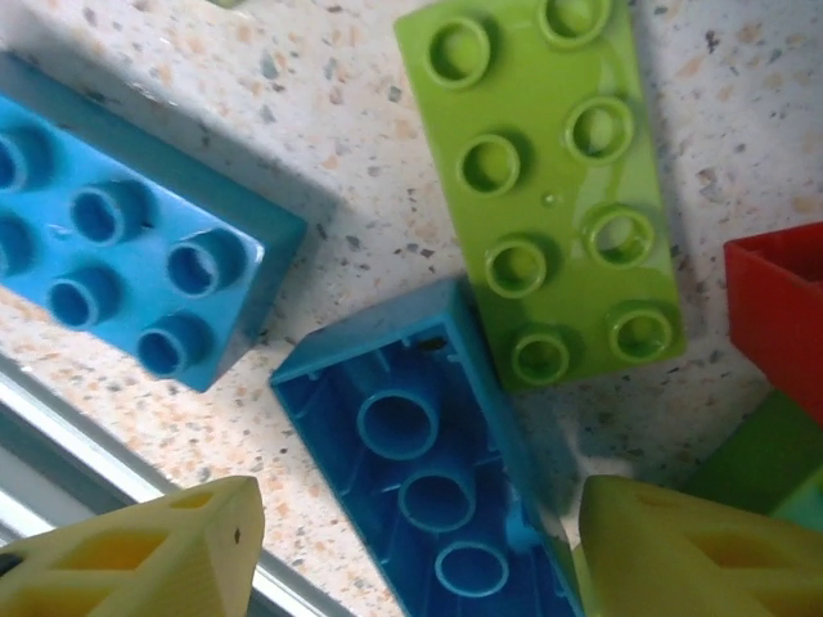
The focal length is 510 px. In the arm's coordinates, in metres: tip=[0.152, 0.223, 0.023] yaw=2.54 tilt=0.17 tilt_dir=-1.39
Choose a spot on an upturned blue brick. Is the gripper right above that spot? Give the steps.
Upturned blue brick: at (431, 477)
Where the gripper would land: (420, 500)
Gap right in the picture ≈ 0.001 m
Gap up in the picture ≈ 0.002 m
Picture right, in the arm's axes = (cos(yaw), sin(yaw)) = (cos(2.54), sin(2.54)) = (-0.824, 0.566)
Picture up, in the arm's axes = (-sin(yaw), cos(yaw)) = (-0.566, -0.824)
Move = gap right × picture right + gap up × picture up = 0.001 × (-0.824, 0.566) + 0.002 × (-0.566, -0.824) = (-0.002, -0.001) m
Goal = tip + move = (0.152, 0.223) + (-0.002, -0.001) = (0.150, 0.222) m
Distance to move = √((-0.002)² + (-0.001)²) = 0.002 m
Lined up (within 0.02 m)? 0.002 < 0.02, so yes
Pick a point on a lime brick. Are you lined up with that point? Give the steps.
Lime brick: at (553, 193)
Where the gripper would land: (420, 500)
Gap right in the picture ≈ 0.020 m
Gap up in the picture ≈ 0.055 m
Picture right, in the arm's axes = (cos(yaw), sin(yaw)) = (cos(2.54), sin(2.54)) = (-0.824, 0.566)
Picture up, in the arm's axes = (-sin(yaw), cos(yaw)) = (-0.566, -0.824)
Move = gap right × picture right + gap up × picture up = 0.020 × (-0.824, 0.566) + 0.055 × (-0.566, -0.824) = (-0.048, -0.034) m
Goal = tip + move = (0.152, 0.223) + (-0.048, -0.034) = (0.104, 0.189) m
Distance to move = √((-0.048)² + (-0.034)²) = 0.059 m
Lined up (within 0.02 m)? 0.059 ≥ 0.02, so no
